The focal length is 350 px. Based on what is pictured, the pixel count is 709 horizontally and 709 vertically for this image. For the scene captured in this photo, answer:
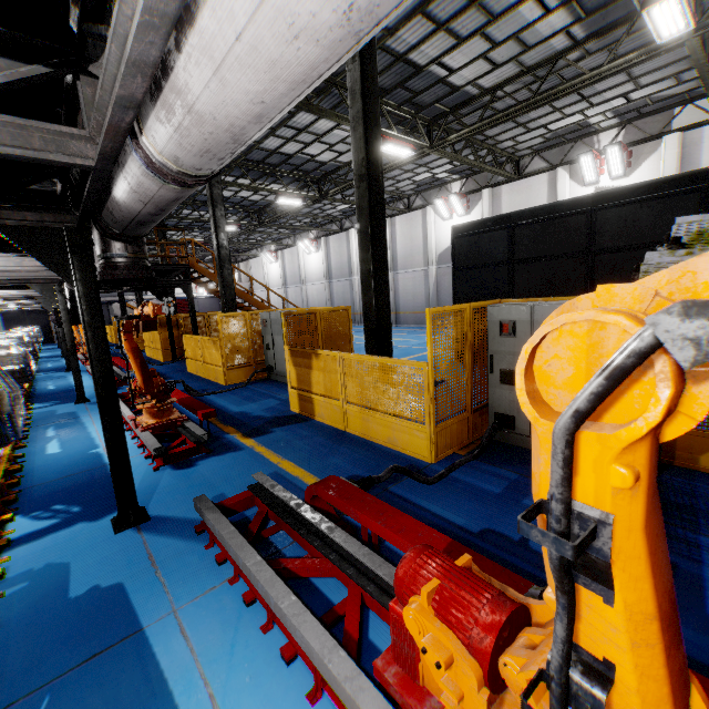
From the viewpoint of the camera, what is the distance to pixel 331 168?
18.7m

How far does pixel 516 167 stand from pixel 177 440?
20.8m

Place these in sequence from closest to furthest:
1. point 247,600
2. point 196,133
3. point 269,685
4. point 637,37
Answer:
point 196,133 → point 269,685 → point 247,600 → point 637,37

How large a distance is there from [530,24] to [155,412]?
42.7 feet

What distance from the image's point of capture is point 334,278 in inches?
1271

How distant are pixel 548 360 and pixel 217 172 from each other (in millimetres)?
2178

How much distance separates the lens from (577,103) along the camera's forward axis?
44.3 feet

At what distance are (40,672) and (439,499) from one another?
12.3 ft

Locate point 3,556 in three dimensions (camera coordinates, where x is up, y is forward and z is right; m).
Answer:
(-2.17, 3.80, -3.76)

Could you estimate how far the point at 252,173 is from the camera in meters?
18.5

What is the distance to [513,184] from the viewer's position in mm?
19250

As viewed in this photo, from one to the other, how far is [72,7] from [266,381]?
988 centimetres

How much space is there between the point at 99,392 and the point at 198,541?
1.96 m

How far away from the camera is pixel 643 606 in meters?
0.85

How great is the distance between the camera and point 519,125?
15.1m

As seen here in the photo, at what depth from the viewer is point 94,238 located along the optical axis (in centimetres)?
382

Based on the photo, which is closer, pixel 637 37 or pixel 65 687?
pixel 65 687

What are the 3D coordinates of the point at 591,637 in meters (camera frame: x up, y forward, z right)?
(-0.76, 0.95, 0.63)

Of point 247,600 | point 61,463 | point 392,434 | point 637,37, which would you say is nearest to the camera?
point 247,600

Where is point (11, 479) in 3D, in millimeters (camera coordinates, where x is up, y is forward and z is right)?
(-1972, 5609, -5425)

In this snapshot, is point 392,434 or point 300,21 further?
point 392,434

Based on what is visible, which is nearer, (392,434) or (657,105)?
(392,434)

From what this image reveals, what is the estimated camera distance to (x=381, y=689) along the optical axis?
6.63 feet
